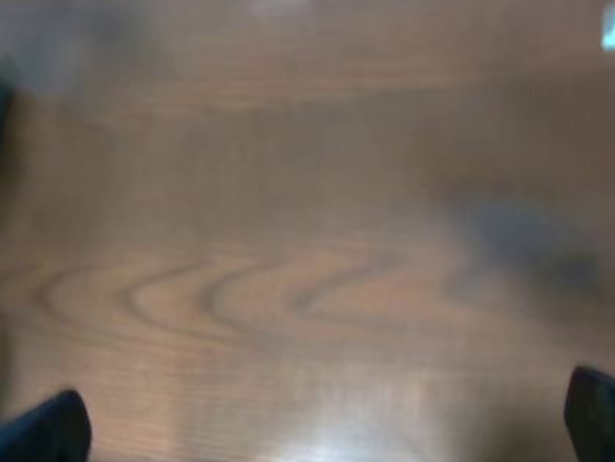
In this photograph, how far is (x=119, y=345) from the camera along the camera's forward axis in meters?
0.47

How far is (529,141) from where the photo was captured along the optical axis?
43.2cm

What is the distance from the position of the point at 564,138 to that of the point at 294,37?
0.32m

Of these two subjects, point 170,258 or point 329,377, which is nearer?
point 329,377

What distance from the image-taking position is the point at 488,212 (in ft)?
1.37

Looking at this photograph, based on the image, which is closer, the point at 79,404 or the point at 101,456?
the point at 79,404

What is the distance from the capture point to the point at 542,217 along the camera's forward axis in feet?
1.32

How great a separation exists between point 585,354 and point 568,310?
35mm

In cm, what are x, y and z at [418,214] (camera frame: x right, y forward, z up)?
(10.2, 43.6, 1.5)

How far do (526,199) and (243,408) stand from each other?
31.0 centimetres

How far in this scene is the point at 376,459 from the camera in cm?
36.9

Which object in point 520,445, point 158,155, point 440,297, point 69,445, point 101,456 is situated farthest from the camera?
point 158,155

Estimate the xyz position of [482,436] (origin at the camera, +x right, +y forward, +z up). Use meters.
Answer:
(0.133, 0.354, -0.156)

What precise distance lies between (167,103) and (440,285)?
0.39 m

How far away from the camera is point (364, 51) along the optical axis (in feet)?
1.72

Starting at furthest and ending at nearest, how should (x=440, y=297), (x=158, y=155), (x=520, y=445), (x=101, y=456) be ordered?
1. (x=158, y=155)
2. (x=101, y=456)
3. (x=440, y=297)
4. (x=520, y=445)

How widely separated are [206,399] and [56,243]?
272mm

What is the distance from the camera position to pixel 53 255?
0.54 meters

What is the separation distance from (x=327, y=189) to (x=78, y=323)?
0.979ft

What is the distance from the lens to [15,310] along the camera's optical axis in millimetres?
530

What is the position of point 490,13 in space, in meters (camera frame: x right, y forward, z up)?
(0.191, 0.497, 0.227)

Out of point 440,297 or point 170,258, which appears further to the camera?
point 170,258

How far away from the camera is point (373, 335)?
0.41 m
